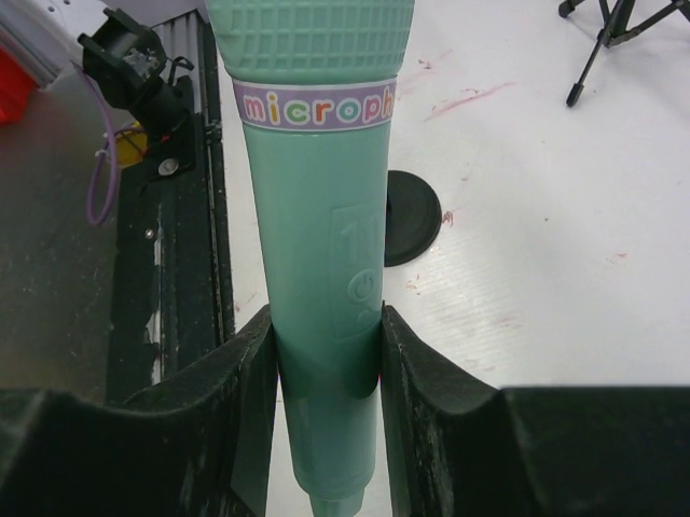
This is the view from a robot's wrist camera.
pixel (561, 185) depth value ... 0.41 metres
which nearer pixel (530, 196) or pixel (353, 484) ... pixel (353, 484)
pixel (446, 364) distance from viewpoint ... 0.09 metres
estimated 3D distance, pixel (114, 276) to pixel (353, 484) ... 0.45 metres
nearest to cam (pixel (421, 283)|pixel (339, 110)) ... pixel (339, 110)
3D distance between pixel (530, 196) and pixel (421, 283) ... 0.14 metres
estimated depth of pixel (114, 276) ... 0.49 metres
